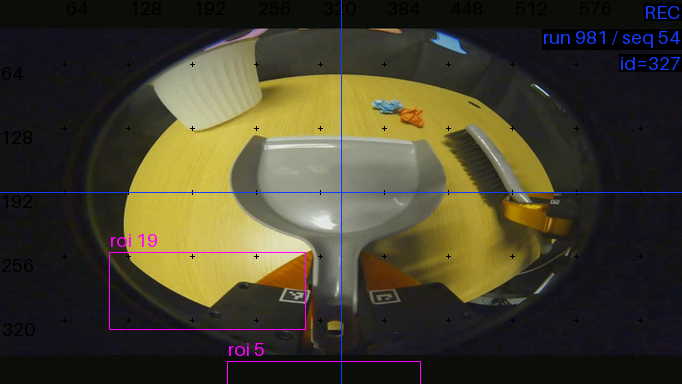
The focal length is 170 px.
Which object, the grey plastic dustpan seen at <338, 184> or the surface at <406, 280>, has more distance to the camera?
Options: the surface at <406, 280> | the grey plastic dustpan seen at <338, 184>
the grey plastic dustpan seen at <338, 184>
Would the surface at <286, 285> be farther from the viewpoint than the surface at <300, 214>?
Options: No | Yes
No
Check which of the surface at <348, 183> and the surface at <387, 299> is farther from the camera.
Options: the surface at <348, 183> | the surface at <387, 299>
the surface at <348, 183>
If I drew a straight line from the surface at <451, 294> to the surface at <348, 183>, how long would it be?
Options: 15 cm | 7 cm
15 cm
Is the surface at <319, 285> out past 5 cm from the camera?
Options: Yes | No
Yes
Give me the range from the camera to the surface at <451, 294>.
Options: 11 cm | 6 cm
6 cm
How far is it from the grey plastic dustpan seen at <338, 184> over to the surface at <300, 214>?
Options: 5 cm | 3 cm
5 cm
